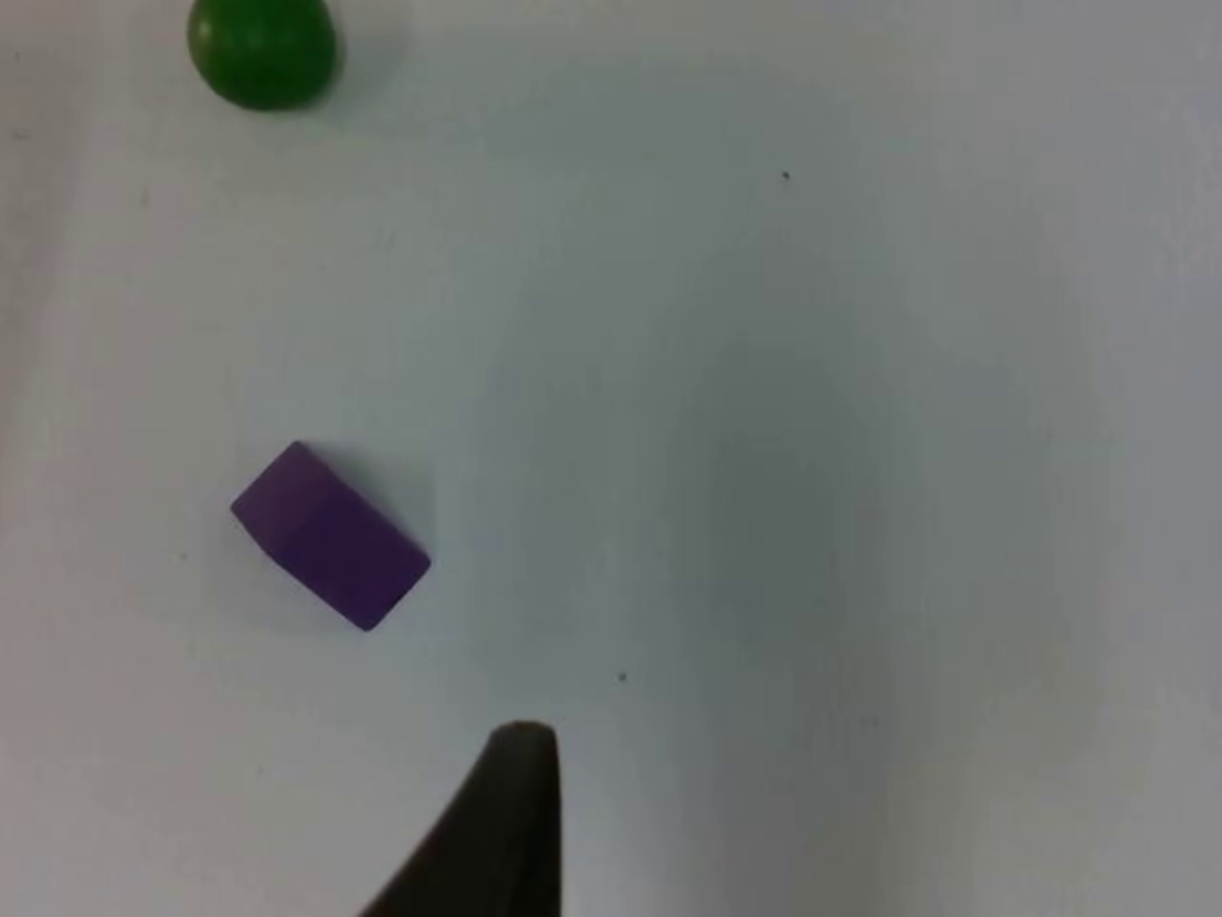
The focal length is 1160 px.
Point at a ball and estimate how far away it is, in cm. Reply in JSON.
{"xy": [260, 46], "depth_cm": 36.8}
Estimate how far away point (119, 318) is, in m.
0.38
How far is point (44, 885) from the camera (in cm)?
34.0
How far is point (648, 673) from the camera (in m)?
0.35
